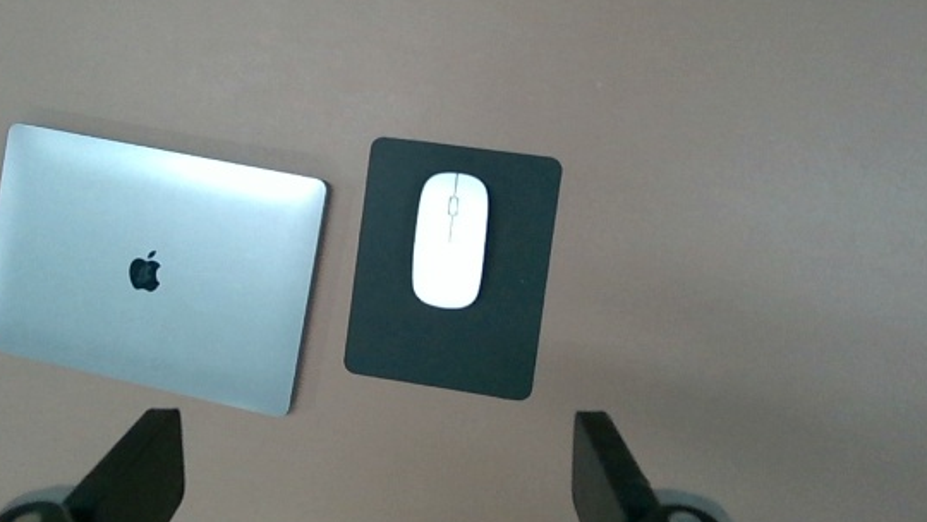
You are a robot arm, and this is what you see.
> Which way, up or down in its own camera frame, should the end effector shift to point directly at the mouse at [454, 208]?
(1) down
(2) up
(2) up
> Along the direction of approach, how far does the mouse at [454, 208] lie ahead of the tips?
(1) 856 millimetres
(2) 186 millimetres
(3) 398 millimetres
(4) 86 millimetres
(3) 398 millimetres
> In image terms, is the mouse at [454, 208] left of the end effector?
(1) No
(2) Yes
(1) No
